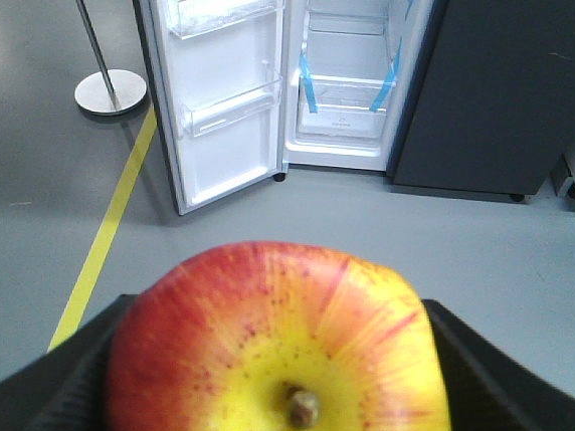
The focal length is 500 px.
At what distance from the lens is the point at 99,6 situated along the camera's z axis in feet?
8.085

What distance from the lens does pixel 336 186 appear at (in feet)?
5.613

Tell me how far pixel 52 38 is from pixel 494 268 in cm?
208.9

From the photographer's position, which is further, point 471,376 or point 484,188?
point 484,188

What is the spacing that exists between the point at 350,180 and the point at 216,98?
626 millimetres

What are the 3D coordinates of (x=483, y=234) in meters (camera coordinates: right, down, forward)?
(0.623, 0.061, 1.599)

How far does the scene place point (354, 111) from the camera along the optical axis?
160.7 centimetres

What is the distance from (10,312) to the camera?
4.471 feet

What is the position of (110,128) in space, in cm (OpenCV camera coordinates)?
(-67.1, -33.1, 187.0)

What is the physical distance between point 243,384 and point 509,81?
1453 millimetres

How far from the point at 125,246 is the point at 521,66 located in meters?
1.227

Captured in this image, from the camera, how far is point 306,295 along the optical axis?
9.2cm

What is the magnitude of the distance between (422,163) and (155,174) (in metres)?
0.900

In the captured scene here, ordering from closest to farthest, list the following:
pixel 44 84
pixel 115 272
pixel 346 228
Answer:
pixel 115 272
pixel 346 228
pixel 44 84

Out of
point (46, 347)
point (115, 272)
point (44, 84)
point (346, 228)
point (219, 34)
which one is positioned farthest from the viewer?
point (44, 84)

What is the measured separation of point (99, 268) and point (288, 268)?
4.857 ft

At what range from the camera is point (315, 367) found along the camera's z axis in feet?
0.294

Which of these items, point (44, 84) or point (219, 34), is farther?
point (44, 84)

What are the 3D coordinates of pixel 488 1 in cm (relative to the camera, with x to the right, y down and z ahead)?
(47.6, -51.0, 118.8)

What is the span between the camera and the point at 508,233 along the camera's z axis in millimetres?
1606

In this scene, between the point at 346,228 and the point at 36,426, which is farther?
the point at 346,228

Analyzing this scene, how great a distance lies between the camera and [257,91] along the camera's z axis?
1351 mm

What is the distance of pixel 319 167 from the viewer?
5.802 feet
